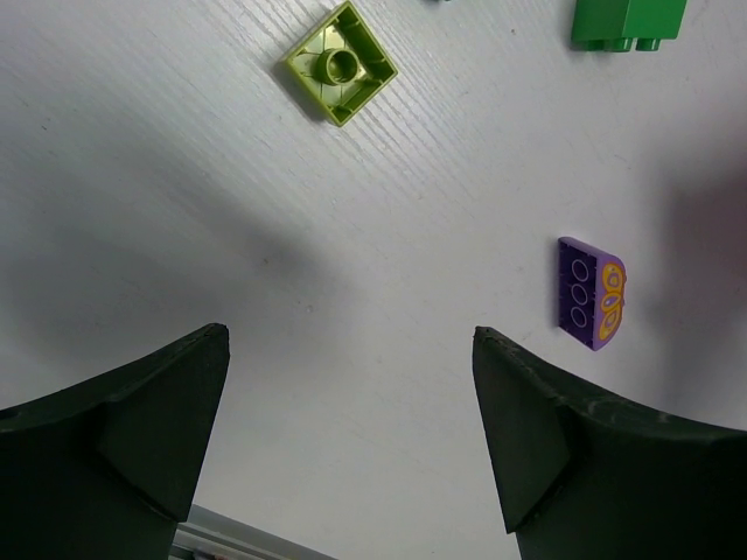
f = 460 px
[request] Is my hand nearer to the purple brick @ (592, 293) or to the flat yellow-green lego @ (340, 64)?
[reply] flat yellow-green lego
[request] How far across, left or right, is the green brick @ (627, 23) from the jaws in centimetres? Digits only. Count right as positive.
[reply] +11.5
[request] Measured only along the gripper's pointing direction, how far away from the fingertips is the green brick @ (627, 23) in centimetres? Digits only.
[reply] 12.6
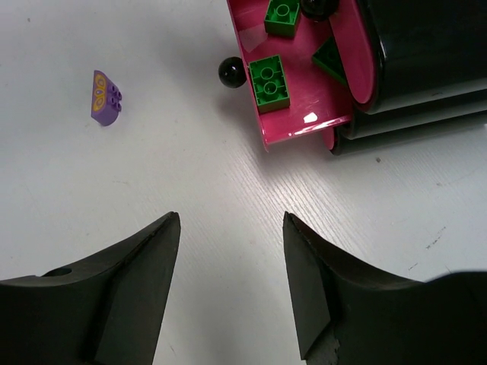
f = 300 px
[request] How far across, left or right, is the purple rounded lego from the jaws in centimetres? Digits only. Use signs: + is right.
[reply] -16.6
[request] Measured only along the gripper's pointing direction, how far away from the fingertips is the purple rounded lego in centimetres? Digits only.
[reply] 23.4
